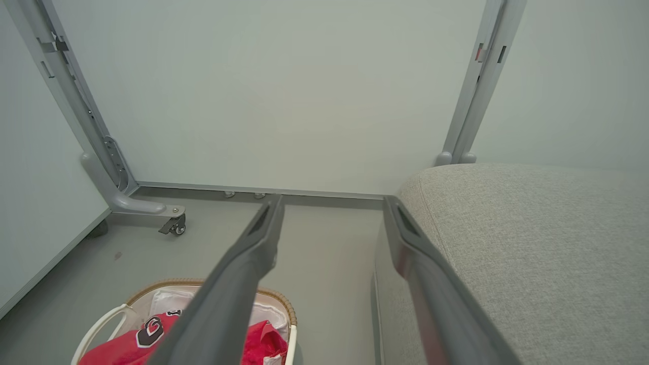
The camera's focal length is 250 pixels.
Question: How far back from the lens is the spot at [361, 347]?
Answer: 494 millimeters.

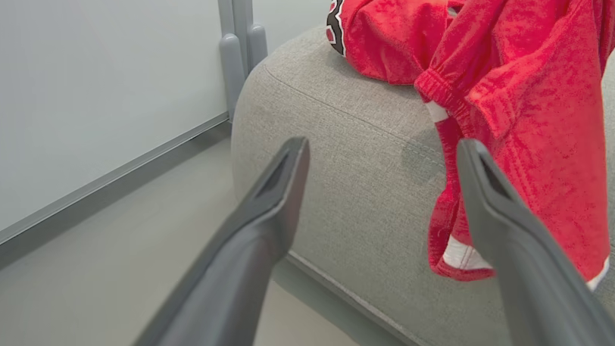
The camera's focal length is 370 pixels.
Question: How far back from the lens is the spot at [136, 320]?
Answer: 556 millimeters.

